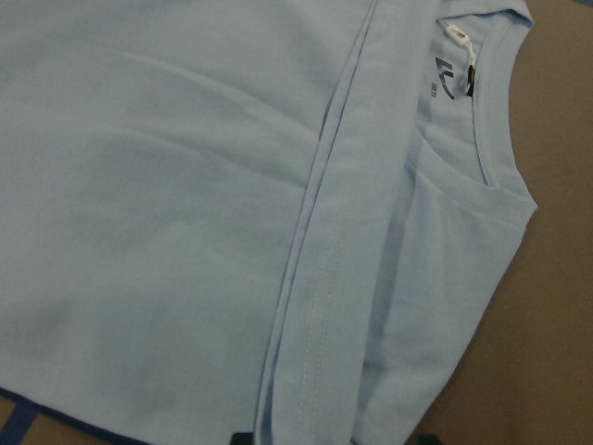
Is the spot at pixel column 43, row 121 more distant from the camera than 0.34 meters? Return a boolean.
False

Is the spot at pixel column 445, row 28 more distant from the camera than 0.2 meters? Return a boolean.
True

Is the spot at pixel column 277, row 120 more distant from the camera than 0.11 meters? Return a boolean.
True

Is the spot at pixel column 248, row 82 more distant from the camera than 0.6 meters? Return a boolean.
False

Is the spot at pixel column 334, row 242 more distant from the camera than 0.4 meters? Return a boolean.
False

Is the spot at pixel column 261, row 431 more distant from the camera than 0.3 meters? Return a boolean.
False

